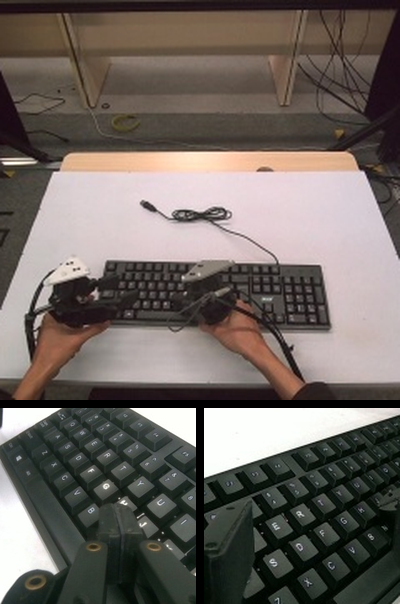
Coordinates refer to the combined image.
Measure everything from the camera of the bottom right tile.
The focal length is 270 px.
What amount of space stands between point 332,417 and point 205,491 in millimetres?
185

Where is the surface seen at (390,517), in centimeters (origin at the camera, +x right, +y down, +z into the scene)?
(6.1, 0.8, 18.3)

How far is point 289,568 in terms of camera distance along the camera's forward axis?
0.147 meters

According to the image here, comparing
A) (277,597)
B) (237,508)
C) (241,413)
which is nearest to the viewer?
(237,508)

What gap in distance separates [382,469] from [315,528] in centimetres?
9.2

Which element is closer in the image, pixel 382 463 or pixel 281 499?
pixel 281 499

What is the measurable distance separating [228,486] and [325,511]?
0.212 ft

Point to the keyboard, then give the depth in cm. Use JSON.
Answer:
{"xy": [332, 500], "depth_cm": 19.1}

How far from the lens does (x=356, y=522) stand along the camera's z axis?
0.590ft

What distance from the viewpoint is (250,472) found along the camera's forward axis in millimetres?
179

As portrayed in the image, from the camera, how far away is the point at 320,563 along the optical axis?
156mm

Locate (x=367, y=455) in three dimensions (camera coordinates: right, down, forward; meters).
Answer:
(0.056, -0.043, 0.228)

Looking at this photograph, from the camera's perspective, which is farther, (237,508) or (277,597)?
(277,597)

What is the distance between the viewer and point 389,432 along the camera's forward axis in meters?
0.261

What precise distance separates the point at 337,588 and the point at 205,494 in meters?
0.095

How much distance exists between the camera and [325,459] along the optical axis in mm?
211

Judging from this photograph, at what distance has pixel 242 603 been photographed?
0.131 metres

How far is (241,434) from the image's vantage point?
0.776 ft
